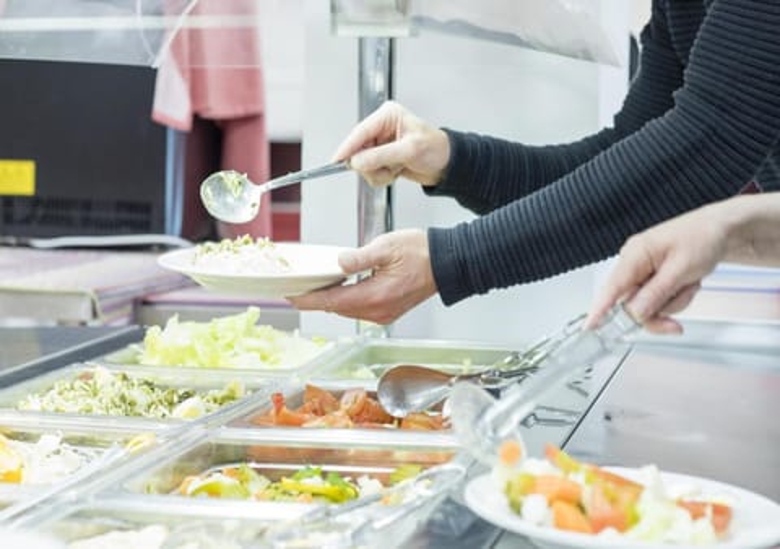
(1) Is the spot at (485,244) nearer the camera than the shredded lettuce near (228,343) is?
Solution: yes
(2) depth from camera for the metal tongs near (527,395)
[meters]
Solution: around 1.583 meters
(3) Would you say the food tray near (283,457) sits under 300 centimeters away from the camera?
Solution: yes
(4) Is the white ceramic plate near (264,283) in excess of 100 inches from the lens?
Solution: no
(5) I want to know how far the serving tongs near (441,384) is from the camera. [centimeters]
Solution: around 211.8 centimeters
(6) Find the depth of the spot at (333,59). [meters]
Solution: around 2.722 meters
